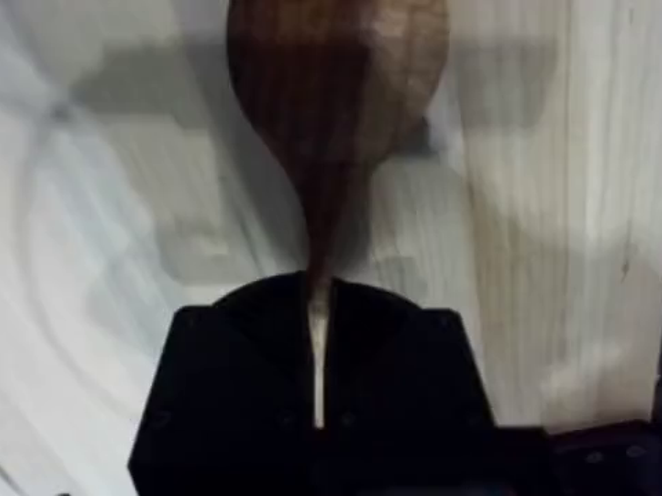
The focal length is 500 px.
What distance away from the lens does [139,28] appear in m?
0.16

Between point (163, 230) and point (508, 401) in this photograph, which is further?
point (508, 401)

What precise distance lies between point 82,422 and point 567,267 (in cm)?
24.0

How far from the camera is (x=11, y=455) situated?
25.8 centimetres

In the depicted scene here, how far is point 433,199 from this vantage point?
19.8 cm

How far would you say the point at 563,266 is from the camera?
0.22 meters

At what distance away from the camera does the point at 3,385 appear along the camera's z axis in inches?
9.13

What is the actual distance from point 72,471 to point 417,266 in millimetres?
215

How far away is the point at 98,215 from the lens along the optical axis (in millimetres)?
190

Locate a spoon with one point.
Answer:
(331, 95)

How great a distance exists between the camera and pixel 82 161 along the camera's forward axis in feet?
0.58

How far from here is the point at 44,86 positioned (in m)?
0.16

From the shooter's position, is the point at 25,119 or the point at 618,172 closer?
the point at 25,119

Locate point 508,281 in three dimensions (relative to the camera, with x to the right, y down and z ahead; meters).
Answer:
(0.076, 0.015, 0.221)

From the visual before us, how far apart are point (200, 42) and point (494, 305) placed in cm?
16.2

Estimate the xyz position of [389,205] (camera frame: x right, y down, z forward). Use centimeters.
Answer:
(2.3, -1.7, 19.8)

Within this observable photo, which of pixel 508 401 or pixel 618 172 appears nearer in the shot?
pixel 618 172

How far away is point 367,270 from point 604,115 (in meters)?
0.10
